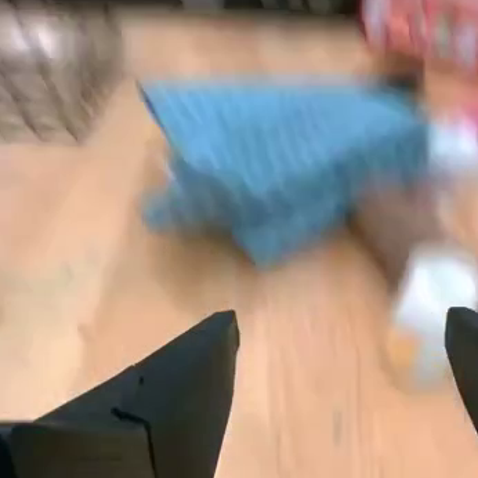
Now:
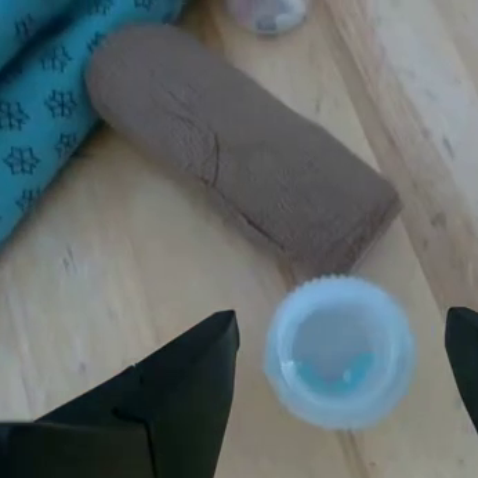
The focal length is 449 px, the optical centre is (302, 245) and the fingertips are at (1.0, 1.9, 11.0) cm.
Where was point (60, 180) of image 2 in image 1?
[313, 250]
